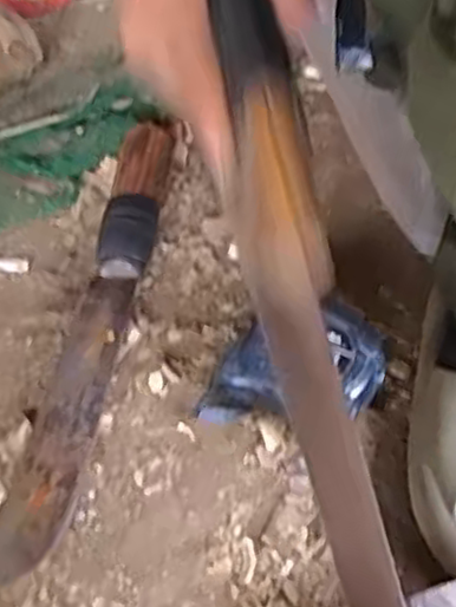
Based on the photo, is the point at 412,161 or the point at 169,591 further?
the point at 412,161

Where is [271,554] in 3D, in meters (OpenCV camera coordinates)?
(0.024, 0.135, 0.456)

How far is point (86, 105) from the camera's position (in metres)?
0.70

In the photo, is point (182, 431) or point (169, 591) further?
point (182, 431)

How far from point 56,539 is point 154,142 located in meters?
0.31

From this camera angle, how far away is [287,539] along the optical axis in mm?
461

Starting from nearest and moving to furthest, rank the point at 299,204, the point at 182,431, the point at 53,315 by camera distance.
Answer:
1. the point at 299,204
2. the point at 182,431
3. the point at 53,315

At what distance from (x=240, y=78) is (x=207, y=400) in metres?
0.24

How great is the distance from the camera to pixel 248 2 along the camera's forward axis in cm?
33.3

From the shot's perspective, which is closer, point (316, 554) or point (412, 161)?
point (316, 554)

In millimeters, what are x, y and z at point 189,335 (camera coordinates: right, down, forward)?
(-24, 21, 556)

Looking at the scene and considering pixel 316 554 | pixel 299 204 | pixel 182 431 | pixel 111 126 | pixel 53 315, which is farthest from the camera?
pixel 111 126

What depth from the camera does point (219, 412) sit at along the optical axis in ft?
1.65

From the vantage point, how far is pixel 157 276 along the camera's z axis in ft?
1.98

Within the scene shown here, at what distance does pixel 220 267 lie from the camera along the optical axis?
59.6cm

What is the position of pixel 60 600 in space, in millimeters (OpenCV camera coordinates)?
(-86, 155, 460)

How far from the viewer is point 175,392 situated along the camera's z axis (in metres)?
0.53

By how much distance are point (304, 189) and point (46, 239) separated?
1.177ft

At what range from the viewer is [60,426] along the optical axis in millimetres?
518

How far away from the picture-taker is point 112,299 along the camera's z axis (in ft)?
1.86

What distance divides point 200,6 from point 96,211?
0.32 metres

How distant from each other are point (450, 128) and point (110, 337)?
0.36 meters

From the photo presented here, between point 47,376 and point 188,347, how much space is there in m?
0.09
